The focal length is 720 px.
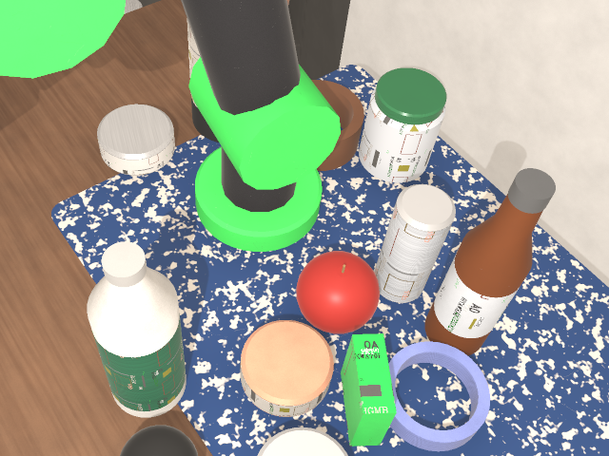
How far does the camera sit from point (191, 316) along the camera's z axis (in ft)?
2.325

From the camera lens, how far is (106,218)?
76.8 centimetres

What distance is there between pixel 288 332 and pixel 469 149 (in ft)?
2.100

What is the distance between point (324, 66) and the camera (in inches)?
73.96

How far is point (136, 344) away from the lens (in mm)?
528

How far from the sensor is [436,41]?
114.2 cm

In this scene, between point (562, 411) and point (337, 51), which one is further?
point (337, 51)

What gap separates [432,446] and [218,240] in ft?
0.979

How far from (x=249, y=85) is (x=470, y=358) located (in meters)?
0.326

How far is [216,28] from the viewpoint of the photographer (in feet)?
1.768

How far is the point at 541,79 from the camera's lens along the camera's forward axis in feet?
3.298

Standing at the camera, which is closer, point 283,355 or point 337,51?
point 283,355

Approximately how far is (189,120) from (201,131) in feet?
0.095

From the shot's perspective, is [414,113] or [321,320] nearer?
[321,320]

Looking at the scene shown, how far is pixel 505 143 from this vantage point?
112.1cm

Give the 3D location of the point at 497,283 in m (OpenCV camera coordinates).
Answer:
(0.158, 0.046, 0.599)

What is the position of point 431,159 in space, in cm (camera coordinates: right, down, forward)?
(15.0, -8.2, 86.0)
